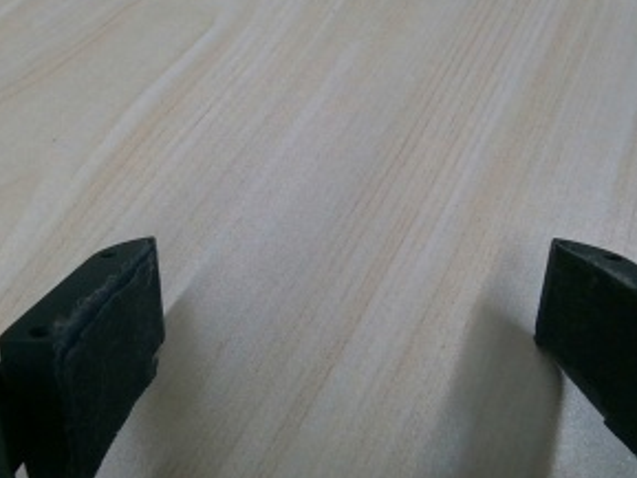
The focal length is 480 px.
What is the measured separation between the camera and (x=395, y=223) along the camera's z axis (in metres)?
0.12

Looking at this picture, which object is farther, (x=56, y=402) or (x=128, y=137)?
(x=128, y=137)

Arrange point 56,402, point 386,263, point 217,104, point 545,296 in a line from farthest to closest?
point 217,104, point 386,263, point 545,296, point 56,402

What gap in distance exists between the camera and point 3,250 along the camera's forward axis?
11.2 centimetres

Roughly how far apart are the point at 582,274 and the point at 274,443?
0.07m

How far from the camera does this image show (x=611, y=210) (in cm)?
12.1

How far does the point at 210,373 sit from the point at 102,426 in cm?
3.3

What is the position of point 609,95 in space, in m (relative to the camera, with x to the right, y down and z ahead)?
(0.084, -0.041, 0.139)

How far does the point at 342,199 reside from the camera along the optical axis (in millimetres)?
121

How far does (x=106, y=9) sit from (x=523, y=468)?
171mm

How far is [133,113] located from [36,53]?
0.135 ft

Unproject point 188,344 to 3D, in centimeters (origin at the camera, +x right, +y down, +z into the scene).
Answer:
(-2.8, 2.3, 10.3)

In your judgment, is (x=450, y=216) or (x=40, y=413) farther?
(x=450, y=216)

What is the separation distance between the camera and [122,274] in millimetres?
75

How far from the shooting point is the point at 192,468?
0.09 metres

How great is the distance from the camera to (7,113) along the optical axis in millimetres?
131

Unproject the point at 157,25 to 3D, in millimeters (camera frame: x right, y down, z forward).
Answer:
(-51, -68, 149)

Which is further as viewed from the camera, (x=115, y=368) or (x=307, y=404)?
(x=307, y=404)

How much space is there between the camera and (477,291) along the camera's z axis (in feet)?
0.36

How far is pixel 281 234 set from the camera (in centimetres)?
11.6

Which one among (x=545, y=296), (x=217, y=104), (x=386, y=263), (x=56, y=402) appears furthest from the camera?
(x=217, y=104)

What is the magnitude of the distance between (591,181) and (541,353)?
1.98 inches

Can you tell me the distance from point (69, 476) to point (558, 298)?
0.08 meters
